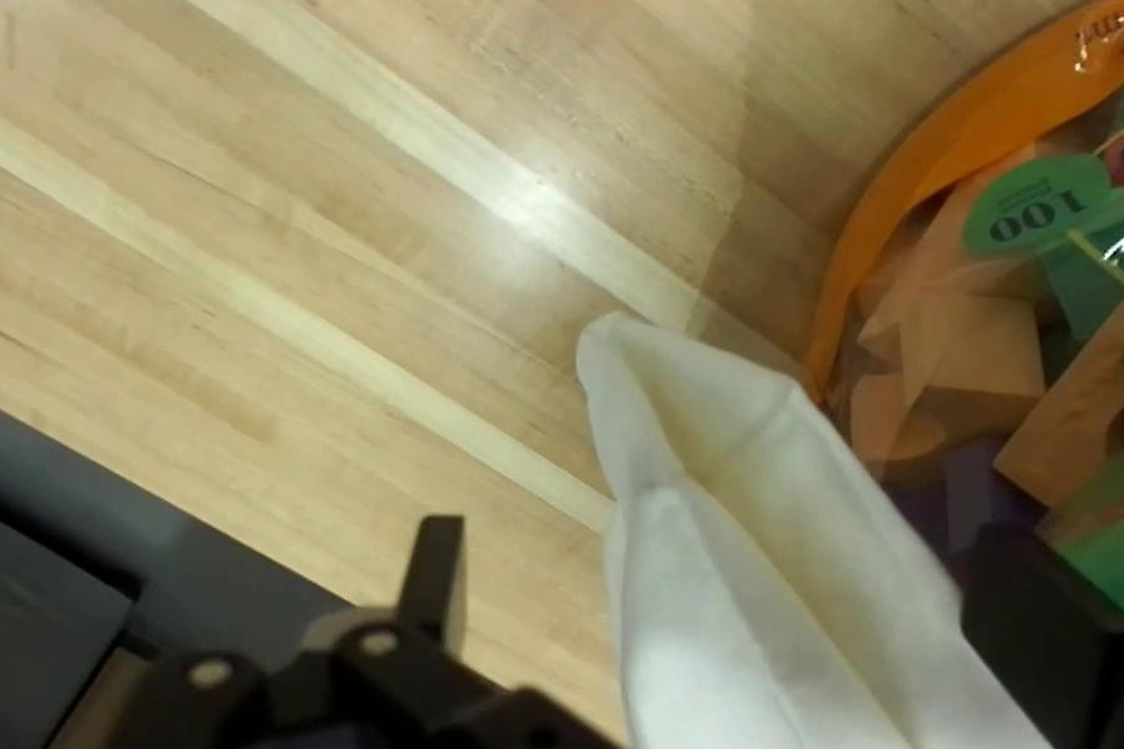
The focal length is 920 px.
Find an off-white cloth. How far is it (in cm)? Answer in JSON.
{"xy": [798, 660], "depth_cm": 15.6}
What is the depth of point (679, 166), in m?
0.365
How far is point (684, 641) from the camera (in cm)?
16.7
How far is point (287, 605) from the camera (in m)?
2.450
